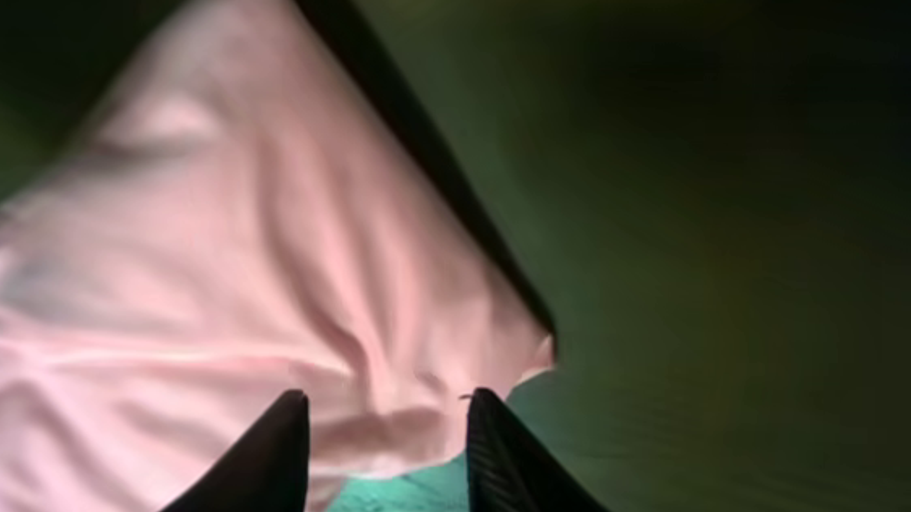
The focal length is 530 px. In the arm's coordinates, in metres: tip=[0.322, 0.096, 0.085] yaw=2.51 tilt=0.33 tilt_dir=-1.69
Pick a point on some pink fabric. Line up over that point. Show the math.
Pink fabric: pixel (239, 261)
Going straight down, the gripper lands at: (429, 311)
Error right in the image ≈ -0.060 m
Error up in the image ≈ 0.017 m
Image right, in the arm's axes = (cos(yaw), sin(yaw)) = (cos(2.51), sin(2.51)) = (-0.807, 0.590)
Image up, in the arm's axes = (-sin(yaw), cos(yaw)) = (-0.590, -0.807)
Move = error right × image right + error up × image up = -0.060 × (-0.807, 0.590) + 0.017 × (-0.590, -0.807) = (0.038, -0.049) m
New position = tip + move = (0.322, 0.096) + (0.038, -0.049) = (0.360, 0.047) m
Distance to move = √(0.038² + (-0.049)²) = 0.062 m
Lined up already (within 0.02 m)? 0.062 ≥ 0.02, so no
